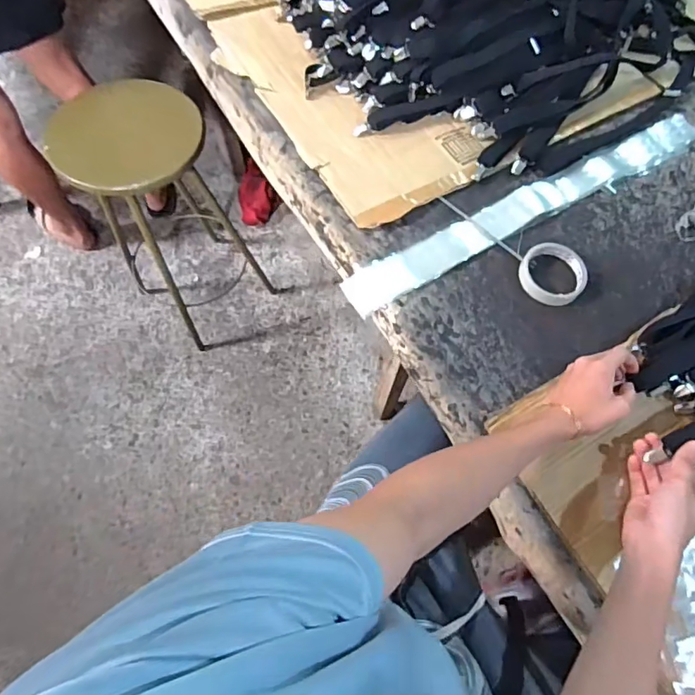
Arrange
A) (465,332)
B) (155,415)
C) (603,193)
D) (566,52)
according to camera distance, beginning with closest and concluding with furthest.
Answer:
1. (465,332)
2. (603,193)
3. (566,52)
4. (155,415)

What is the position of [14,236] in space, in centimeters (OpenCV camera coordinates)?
(-106.8, -35.9, 173.3)

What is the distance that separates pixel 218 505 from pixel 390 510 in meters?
1.097

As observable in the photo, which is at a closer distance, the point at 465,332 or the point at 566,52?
the point at 465,332

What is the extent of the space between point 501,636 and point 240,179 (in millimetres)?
1609

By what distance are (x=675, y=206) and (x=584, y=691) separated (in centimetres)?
68.0

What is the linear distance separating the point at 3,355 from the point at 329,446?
99.1 cm

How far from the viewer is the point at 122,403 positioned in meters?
1.469

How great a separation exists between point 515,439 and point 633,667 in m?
0.209

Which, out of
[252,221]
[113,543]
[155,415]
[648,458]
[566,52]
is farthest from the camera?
[252,221]

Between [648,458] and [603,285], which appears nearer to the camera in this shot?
[648,458]

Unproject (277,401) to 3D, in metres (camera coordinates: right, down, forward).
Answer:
(-0.190, 0.153, 1.457)

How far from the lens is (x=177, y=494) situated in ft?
4.481

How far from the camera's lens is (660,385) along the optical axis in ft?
1.930

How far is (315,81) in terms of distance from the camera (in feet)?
2.714

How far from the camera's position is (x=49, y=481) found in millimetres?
1387

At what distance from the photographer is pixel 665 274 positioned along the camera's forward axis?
27.01 inches

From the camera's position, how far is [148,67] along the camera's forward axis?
218.0 cm

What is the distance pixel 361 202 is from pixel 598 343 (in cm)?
38.5

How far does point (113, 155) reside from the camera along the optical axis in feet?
3.438

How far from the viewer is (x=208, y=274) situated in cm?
163.8

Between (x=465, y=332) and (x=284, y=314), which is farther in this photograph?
(x=284, y=314)

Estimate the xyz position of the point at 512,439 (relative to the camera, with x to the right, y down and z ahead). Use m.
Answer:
(0.160, 0.088, 0.469)
